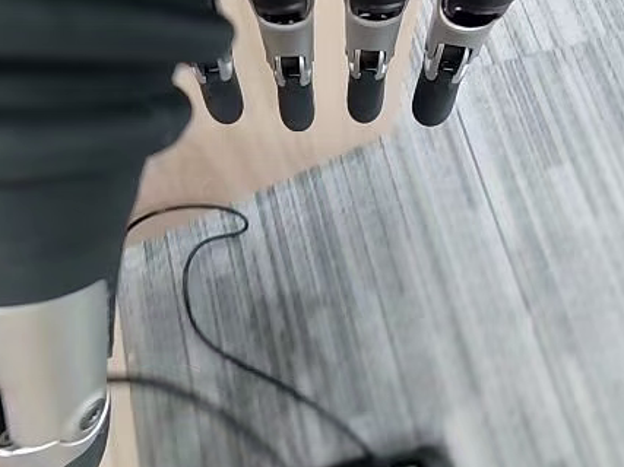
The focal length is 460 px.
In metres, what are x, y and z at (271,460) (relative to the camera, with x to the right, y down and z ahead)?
(-0.052, 0.279, 0.574)

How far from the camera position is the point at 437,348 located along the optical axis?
1.985 ft

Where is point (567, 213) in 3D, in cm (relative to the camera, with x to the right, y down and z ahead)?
(33.3, -2.7, 64.4)

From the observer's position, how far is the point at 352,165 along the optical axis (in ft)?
2.164

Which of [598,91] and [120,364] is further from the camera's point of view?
[598,91]

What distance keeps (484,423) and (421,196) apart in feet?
0.962

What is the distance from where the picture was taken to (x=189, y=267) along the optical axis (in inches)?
24.70

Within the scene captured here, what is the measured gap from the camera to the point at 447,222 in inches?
25.26

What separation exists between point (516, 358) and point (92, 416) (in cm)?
61.7

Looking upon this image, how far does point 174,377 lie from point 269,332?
137mm

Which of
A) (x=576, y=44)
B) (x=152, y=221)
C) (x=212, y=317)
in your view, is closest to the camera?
(x=152, y=221)

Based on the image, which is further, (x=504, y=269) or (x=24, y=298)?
(x=504, y=269)

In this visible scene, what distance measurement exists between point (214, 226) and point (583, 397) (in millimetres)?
506

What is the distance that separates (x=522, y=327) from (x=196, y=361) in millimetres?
417

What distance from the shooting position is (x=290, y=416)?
1.921 ft

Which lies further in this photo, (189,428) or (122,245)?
(189,428)

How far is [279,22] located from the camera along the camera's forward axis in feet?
0.438

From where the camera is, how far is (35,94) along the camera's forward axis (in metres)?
0.043

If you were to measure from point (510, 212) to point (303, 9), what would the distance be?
57.9 cm

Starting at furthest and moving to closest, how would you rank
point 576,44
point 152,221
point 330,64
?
point 576,44 → point 152,221 → point 330,64

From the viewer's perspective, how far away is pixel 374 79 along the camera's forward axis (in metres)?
0.191

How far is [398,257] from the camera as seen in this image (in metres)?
0.631

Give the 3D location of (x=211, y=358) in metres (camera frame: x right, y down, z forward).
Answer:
(-0.134, 0.164, 0.601)
